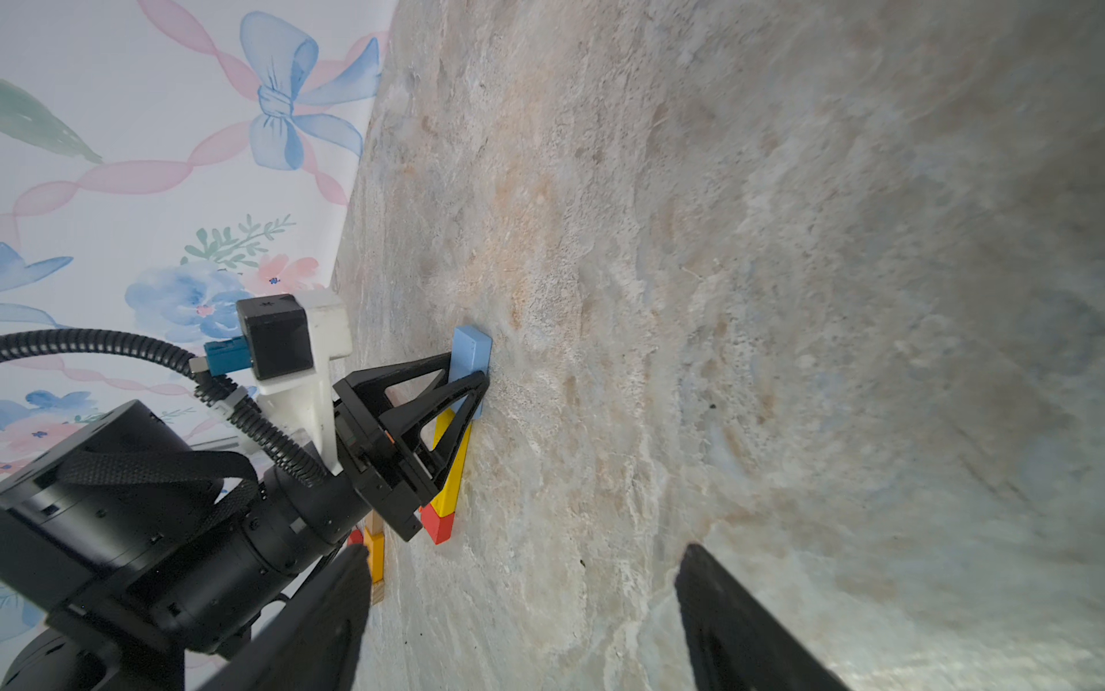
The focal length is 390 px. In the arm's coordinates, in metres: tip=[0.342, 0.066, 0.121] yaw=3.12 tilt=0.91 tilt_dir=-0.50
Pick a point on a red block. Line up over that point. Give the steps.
Red block: at (438, 526)
Where the gripper would land: (722, 455)
Error right in the picture ≈ -0.227 m
Error up in the picture ≈ -0.118 m
Picture right, in the arm's axes = (cos(yaw), sin(yaw)) = (cos(3.12), sin(3.12)) = (-1.000, 0.022)
Picture up, in the arm's axes = (-sin(yaw), cos(yaw)) = (-0.022, -1.000)
Move = error right * picture right + error up * picture up = -0.227 * (-1.000, 0.022) + (-0.118) * (-0.022, -1.000) = (0.230, 0.113) m
Goal = tip + move = (0.342, 0.066) + (0.230, 0.113) = (0.572, 0.179) m
Distance to move = sqrt(0.230^2 + 0.113^2) = 0.256 m
Lined up to begin with (within 0.02 m)? 0.256 >= 0.02, so no
